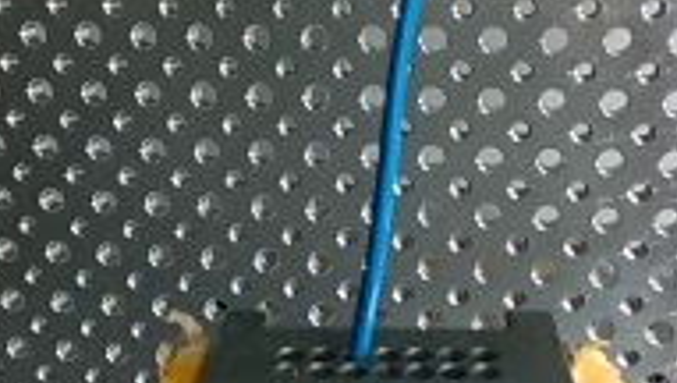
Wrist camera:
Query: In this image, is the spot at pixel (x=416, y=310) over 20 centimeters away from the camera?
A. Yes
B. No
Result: A.
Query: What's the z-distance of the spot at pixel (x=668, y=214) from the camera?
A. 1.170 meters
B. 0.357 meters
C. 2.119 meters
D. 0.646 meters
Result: B.
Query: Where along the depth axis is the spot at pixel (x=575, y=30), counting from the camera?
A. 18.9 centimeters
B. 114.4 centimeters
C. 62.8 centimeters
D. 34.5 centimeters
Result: D.
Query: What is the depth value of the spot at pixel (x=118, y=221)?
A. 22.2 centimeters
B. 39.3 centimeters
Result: B.
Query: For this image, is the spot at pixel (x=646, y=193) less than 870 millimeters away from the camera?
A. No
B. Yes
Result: B.
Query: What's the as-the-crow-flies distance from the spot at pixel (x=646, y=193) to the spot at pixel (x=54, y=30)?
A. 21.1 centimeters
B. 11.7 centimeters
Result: A.
